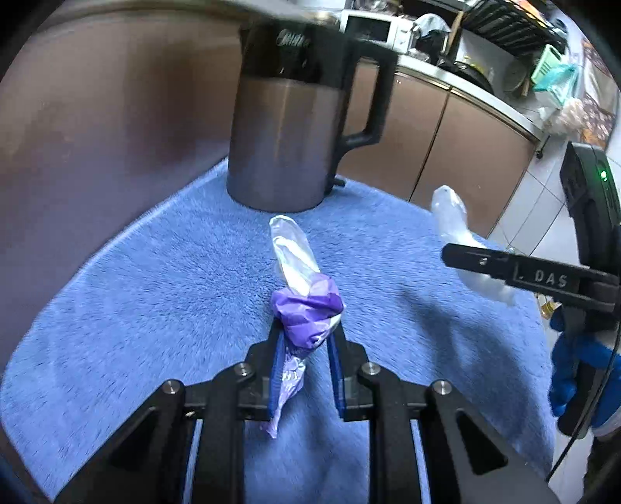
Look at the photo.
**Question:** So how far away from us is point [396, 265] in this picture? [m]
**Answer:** I'd say 0.269 meters.

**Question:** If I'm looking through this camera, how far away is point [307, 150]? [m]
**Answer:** I'd estimate 0.264 meters.

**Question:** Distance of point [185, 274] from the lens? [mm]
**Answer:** About 213 millimeters.

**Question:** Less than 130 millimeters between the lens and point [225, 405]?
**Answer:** Yes.

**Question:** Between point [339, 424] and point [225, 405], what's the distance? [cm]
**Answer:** I get 12.4 centimeters.

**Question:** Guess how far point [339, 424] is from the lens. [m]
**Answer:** Point [339, 424] sits about 0.141 meters away.

